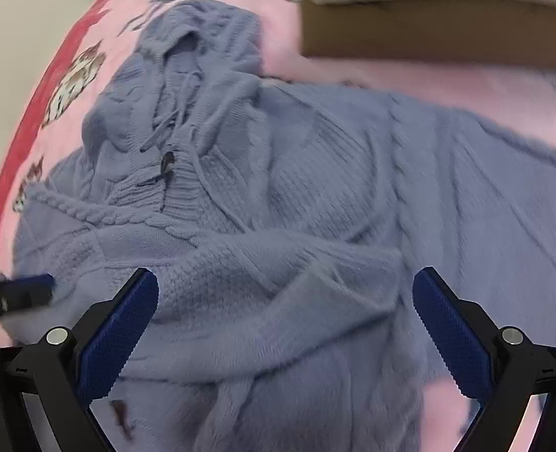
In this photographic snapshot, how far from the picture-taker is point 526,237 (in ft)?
0.58

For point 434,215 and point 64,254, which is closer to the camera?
point 434,215

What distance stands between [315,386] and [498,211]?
17.3 centimetres

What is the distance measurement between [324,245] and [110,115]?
29.6cm

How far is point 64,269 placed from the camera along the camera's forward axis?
30.1 cm

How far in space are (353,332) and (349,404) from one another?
1.88 inches

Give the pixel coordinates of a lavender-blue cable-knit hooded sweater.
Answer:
(287,207)

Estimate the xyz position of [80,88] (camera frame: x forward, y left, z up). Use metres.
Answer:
(0.486, 0.393, 0.255)

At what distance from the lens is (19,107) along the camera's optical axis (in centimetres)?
71.7

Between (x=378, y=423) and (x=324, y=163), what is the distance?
0.18m

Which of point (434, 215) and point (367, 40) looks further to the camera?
point (367, 40)

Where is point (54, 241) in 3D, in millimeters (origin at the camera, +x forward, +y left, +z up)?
(328, 283, -29)

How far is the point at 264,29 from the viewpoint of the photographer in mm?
379

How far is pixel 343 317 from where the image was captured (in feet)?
0.59

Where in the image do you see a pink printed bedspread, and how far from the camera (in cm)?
(467, 99), 23.9 cm

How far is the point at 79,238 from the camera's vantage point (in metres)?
0.31

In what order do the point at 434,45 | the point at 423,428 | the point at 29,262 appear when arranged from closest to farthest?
the point at 423,428
the point at 434,45
the point at 29,262

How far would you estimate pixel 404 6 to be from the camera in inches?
8.93

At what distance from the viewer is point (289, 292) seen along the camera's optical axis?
194mm
